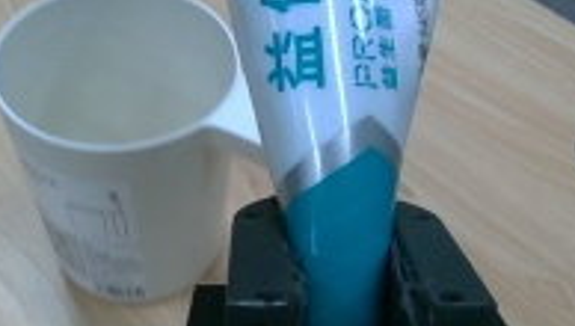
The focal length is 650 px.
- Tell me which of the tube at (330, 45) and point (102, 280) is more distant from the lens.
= point (102, 280)
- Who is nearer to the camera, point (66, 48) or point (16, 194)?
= point (66, 48)
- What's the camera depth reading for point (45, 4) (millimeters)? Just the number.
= 210
